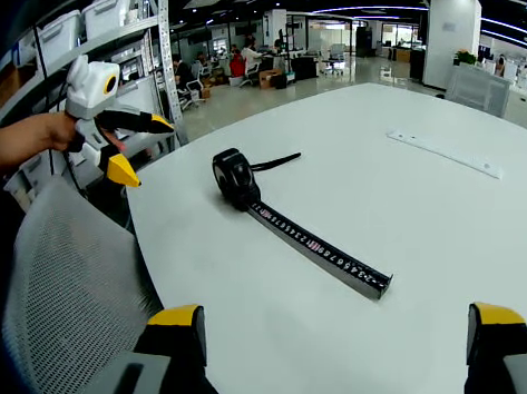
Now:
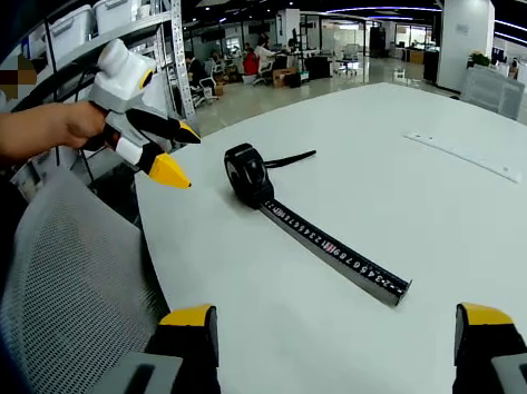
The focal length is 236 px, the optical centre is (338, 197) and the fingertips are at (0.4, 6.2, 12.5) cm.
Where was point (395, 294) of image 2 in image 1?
[377, 288]
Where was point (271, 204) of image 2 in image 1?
[258, 206]
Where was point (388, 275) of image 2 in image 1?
[369, 270]
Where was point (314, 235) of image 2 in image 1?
[300, 235]
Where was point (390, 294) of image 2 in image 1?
[372, 288]
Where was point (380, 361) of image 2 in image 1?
[367, 354]
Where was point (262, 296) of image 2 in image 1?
[251, 295]
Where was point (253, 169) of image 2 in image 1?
[240, 173]
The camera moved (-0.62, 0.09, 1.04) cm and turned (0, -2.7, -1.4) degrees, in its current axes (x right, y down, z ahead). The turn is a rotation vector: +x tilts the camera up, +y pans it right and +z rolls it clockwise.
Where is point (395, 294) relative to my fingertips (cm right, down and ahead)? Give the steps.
Match in image 1: (377, 288)
Lens distortion: small
Corrected for the turn = (377, 288) rotated by (0, 2.7, 1.4) degrees = (386, 290)
Parallax in x = 386 − 395 = -9 px, too small to triangulate
Depth by eye ≈ 21.7 cm
Right of the camera ≈ 5.7 cm
Down from the camera ≈ 9.7 cm
From the fingertips = (right, down, depth) − fingertips = (5.7, 9.7, 21.7) − (0.4, 6.2, 12.5) = (5.3, 3.5, 9.2) cm
If I closed now, would that point be between the fingertips? no
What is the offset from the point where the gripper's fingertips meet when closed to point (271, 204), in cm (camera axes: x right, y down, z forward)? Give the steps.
Match in image 1: (258, 206)
Lens distortion: small
Corrected for the turn = (258, 206) rotated by (0, 2.7, 1.4) degrees = (270, 204)
Parallax in x = 270 − 271 = -1 px, too small to triangulate
Depth by eye ≈ 33.7 cm
Right of the camera ≈ -9.9 cm
Down from the camera ≈ 1.0 cm
From the fingertips = (right, down, depth) − fingertips = (-9.9, 1.0, 33.7) − (0.4, 6.2, 12.5) = (-10.3, -5.2, 21.2) cm
If I closed now, would that point be between the fingertips? no
